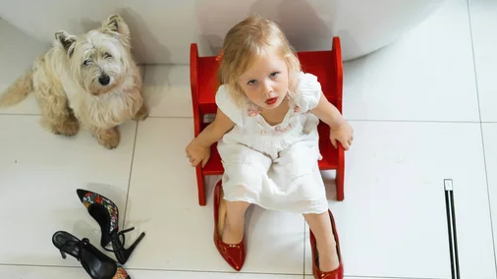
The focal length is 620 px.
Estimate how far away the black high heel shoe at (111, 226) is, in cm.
185.5
